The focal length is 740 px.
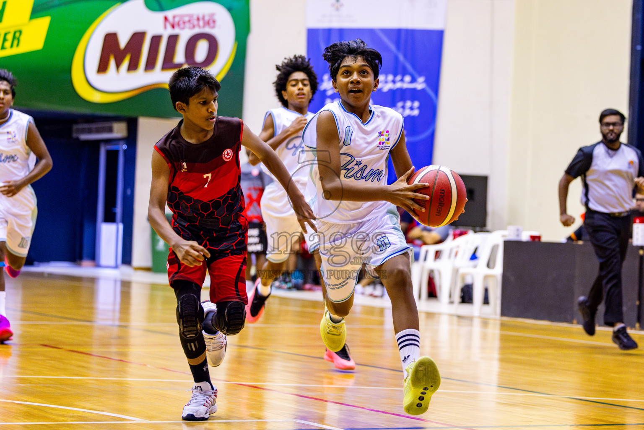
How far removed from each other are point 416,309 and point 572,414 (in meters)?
0.99

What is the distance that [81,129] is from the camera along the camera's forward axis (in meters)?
16.3

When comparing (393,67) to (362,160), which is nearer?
(362,160)

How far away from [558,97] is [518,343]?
7039 mm

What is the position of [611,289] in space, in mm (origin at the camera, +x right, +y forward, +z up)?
(2464, 6332, -631)

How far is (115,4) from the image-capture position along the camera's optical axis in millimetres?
13492

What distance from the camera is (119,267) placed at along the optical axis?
632 inches

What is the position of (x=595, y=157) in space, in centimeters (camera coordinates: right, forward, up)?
(244, 663, 51)

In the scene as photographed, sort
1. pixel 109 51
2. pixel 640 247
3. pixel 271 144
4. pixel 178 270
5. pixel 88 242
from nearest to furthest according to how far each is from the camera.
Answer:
pixel 178 270, pixel 271 144, pixel 640 247, pixel 109 51, pixel 88 242

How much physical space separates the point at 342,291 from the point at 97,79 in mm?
10945

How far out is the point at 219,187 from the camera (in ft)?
11.1

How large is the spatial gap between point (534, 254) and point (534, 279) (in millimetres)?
295

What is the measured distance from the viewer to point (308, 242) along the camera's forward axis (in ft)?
15.5

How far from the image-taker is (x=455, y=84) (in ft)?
44.8

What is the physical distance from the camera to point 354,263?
11.6ft

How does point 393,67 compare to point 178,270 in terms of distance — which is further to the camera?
point 393,67

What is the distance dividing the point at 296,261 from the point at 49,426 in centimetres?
951

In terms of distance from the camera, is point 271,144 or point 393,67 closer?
point 271,144

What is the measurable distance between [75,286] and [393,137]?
856 centimetres

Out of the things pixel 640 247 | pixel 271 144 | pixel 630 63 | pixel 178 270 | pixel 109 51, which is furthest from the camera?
pixel 109 51

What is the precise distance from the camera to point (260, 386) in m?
3.96

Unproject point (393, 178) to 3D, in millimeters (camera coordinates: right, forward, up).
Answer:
(1287, 13453, 657)

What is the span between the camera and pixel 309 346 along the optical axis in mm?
5785
